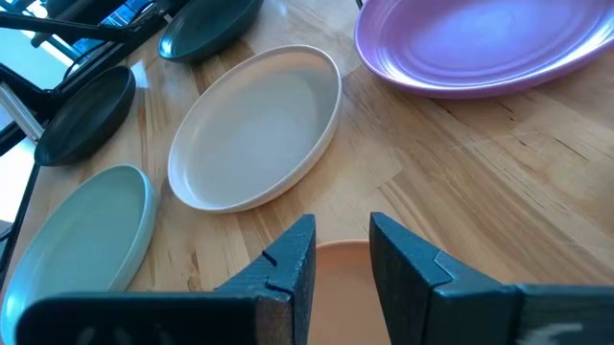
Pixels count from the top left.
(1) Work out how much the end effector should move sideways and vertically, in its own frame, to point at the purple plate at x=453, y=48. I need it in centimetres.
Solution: Move 9.7 cm right and 6.2 cm up.
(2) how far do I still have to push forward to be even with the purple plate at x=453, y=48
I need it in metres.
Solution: Estimated 0.161 m.
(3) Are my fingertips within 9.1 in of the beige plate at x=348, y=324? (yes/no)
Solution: yes
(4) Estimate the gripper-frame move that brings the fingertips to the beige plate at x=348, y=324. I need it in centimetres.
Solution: Go 0.9 cm right, 8.5 cm down and 3.8 cm forward.
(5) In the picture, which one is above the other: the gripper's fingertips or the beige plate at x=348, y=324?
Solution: In the picture, the gripper's fingertips are above the beige plate at x=348, y=324.
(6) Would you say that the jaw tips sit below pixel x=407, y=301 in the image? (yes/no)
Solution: No.
